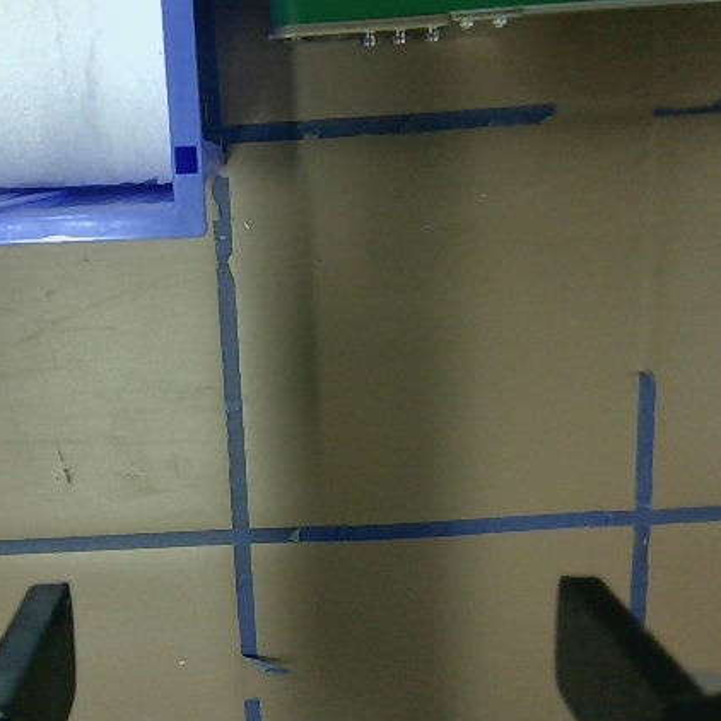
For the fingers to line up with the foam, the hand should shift 5.2 inches to the left.
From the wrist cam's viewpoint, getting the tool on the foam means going up.
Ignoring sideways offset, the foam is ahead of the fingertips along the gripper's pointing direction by 10.1 inches.
